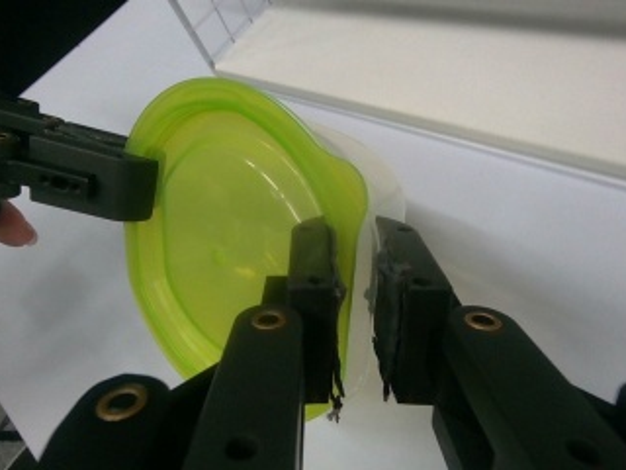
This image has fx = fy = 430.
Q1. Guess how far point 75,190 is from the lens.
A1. Estimated at 132 millimeters.

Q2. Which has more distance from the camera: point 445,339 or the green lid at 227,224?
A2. The green lid at 227,224 lies farther out.

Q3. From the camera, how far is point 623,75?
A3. It's 211 millimeters away.

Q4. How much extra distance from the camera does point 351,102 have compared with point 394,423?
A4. Point 351,102 is 90 millimeters farther back.

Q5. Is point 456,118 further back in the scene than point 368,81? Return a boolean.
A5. false

